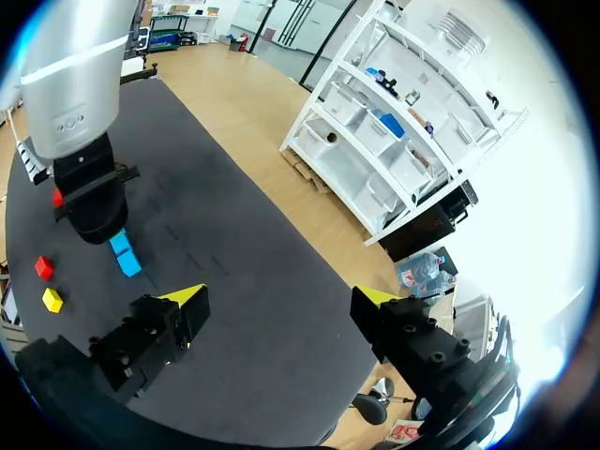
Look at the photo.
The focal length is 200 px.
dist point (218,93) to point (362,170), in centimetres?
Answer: 177.4cm or so.
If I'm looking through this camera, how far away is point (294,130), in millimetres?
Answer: Close to 1498mm.
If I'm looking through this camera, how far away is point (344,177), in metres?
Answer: Around 1.620m.
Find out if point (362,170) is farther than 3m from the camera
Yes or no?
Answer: no
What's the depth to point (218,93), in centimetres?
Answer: About 182.2cm from the camera.
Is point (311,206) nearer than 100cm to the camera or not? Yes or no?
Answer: no
